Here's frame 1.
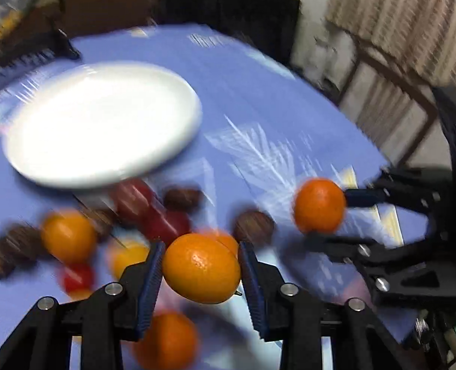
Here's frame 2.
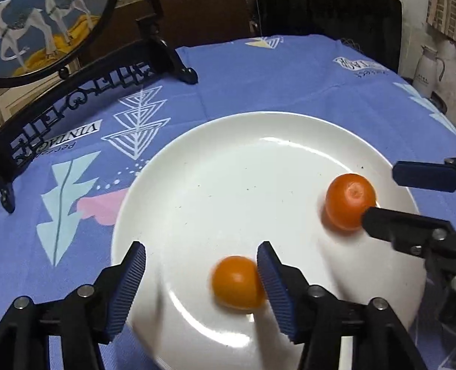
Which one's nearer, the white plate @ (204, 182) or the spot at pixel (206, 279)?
That's the spot at pixel (206, 279).
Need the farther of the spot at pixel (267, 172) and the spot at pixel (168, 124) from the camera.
The more distant is the spot at pixel (168, 124).
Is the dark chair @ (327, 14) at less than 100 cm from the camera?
Nope
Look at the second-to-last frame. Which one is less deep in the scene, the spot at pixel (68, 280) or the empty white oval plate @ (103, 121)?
That would be the spot at pixel (68, 280).
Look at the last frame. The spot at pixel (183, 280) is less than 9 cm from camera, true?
Nope
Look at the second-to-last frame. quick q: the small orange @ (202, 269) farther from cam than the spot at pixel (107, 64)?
Nope
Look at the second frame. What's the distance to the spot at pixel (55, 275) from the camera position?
The depth is 16.8 cm.
